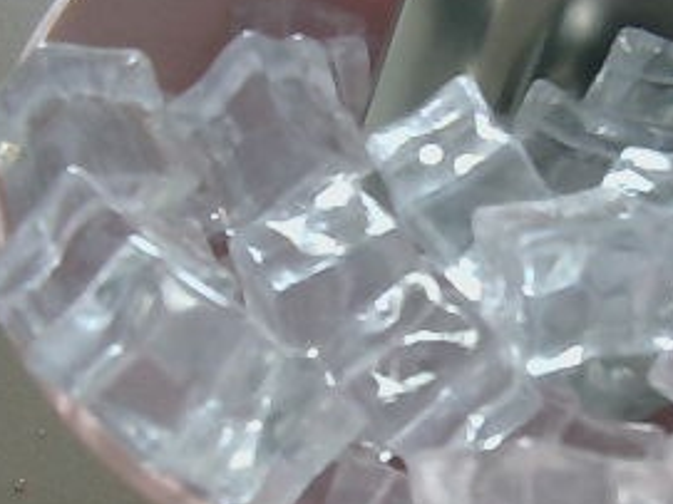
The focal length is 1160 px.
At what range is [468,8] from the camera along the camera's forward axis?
0.23m

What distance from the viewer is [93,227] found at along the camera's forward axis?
0.18m

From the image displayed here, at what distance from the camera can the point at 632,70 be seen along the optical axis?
21.6cm

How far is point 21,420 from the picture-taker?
285 millimetres

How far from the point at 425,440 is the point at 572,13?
96mm

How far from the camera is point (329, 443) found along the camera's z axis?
156mm

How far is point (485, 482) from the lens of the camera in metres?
0.14

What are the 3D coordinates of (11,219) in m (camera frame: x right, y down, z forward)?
(-0.050, -0.005, 0.185)

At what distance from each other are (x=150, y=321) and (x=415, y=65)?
0.291ft

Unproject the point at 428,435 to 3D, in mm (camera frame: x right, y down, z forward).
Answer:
(14, 27, 170)

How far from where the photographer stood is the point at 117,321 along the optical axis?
0.558ft

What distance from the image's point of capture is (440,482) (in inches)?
5.71

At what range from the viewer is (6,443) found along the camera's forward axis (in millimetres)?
282

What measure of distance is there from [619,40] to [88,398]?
11.8 centimetres

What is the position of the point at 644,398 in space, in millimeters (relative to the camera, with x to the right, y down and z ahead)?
(47, 22, 171)

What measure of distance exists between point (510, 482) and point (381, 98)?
0.11 meters
